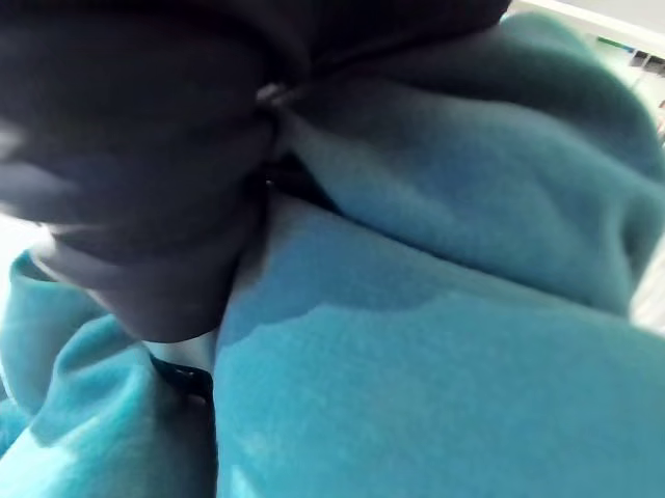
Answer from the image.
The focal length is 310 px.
camera depth of the spot at [509, 364] = 5cm
depth at the spot at [596, 67] = 6cm
spatial distance the spot at [596, 67] to the spot at [618, 164] = 2cm
camera range to the spot at [618, 164] = 6cm
the spot at [396, 140] depth value = 6cm
range to the spot at [481, 85] = 7cm
point-to-point distance the spot at [396, 140]–the spot at [509, 364] = 4cm
